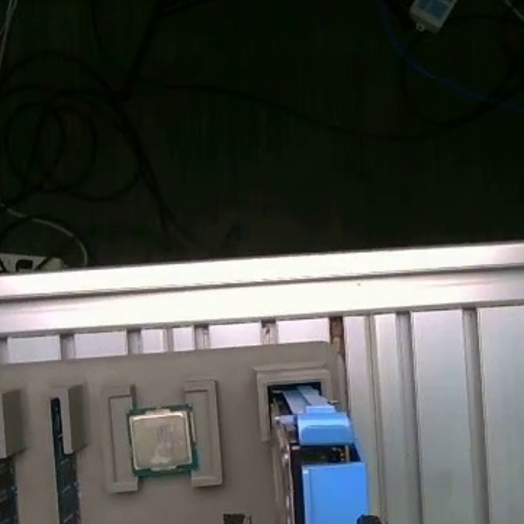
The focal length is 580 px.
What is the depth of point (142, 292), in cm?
33.9
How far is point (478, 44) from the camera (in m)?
1.17
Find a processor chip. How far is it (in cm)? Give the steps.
Location: (158, 430)
Endpoints: (159, 409), (165, 474)
Span in pixels = √((165 - 159)² + (474 - 409)²) = 65 px
Physical span ≈ 3.6 cm
Depth = focal length · physical span / span in pixels = 580 · 3.6 / 65 = 32.1 cm
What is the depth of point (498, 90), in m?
1.17
